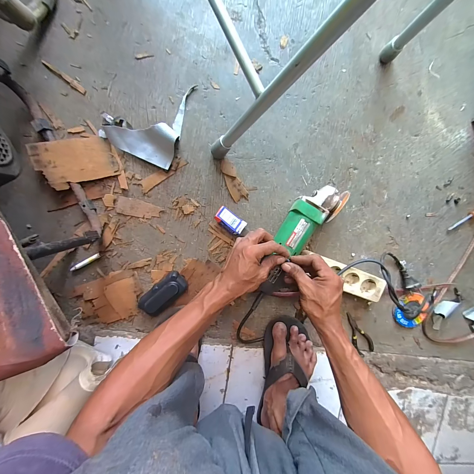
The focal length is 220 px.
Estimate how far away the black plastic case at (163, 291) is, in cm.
47.8
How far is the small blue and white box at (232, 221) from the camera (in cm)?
47.9
